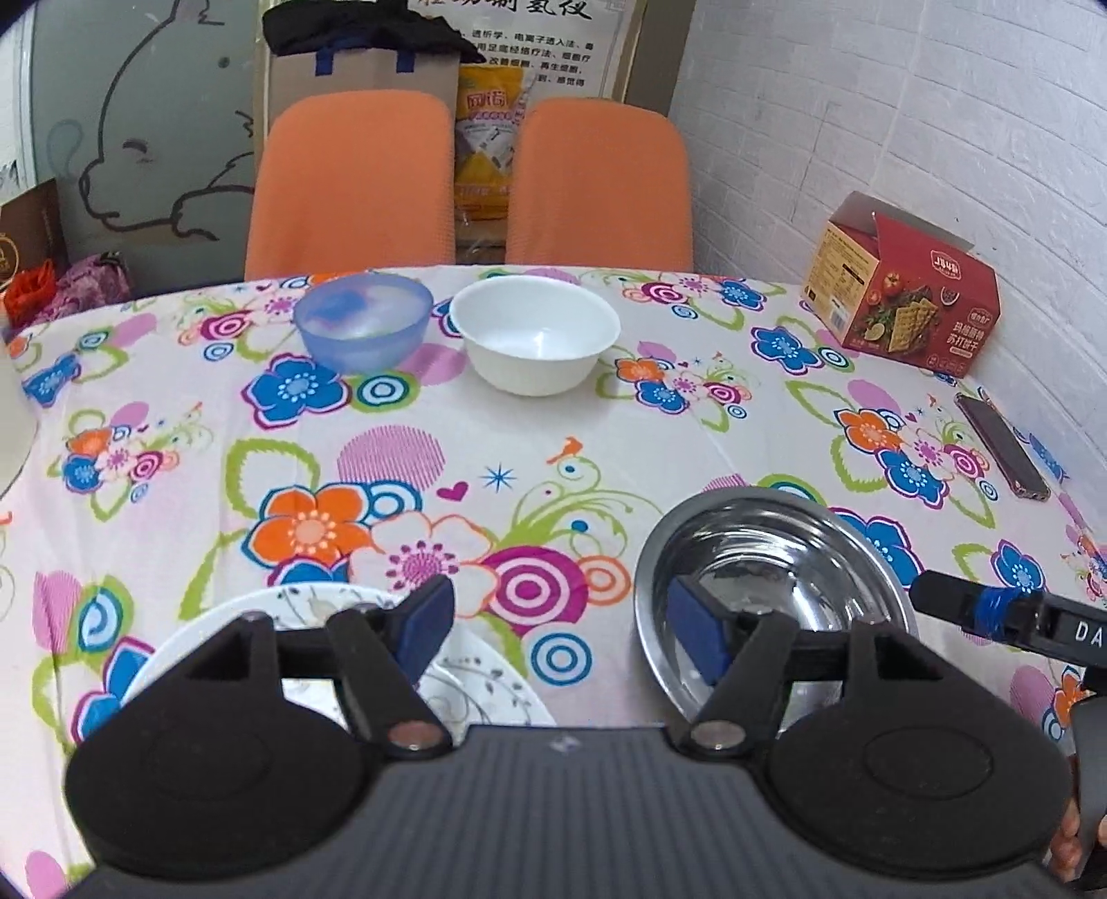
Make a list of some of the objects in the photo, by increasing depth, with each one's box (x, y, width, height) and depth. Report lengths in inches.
white plate: [123, 583, 432, 160]; 6.6 in
metal bowl: [634, 488, 283, 242]; 9.7 in
blue plastic bowl: [293, 272, 141, 102]; 14.4 in
white bowl: [450, 275, 171, 121]; 15.4 in
red cardboard box: [804, 192, 196, 185]; 17.4 in
orange chair: [245, 90, 211, 189]; 27.9 in
orange chair: [506, 98, 187, 173]; 33.8 in
yellow snack bag: [455, 64, 78, 156]; 39.5 in

